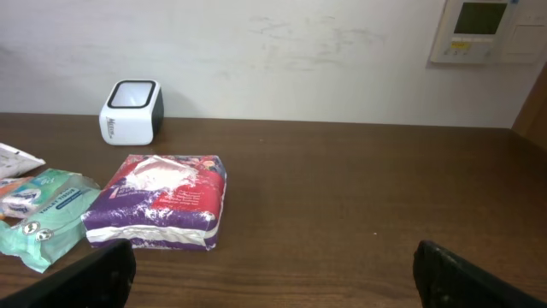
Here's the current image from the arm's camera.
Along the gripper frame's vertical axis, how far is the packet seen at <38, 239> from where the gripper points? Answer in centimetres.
11.5 cm down
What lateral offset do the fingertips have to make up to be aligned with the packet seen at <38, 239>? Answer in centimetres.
22.4 cm to the left
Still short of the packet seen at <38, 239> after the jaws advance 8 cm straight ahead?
yes
